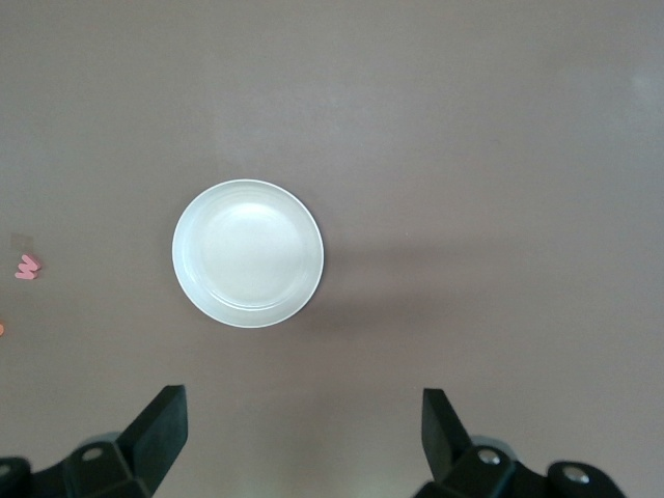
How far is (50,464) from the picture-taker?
0.609 metres

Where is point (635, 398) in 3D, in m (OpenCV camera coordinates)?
(0.448, 0.221, 0.592)

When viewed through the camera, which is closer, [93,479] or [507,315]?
[93,479]

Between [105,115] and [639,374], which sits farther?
[639,374]

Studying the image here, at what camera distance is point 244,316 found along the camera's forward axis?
0.549 m

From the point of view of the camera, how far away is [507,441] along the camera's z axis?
60.4 centimetres

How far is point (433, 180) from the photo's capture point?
0.533 m

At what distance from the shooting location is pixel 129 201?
1.763 feet

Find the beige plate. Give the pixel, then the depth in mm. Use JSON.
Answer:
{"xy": [249, 253], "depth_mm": 546}

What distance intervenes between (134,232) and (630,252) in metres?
0.684

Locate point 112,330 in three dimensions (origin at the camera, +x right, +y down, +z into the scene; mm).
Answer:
(-317, 114, 570)

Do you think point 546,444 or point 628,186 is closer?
point 628,186

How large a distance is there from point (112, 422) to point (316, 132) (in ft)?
1.710

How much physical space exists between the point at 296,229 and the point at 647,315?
0.515m

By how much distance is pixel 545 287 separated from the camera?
1.840 feet

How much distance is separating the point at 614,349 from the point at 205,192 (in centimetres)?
61.5

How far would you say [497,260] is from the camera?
1.816ft

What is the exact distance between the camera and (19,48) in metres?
0.502
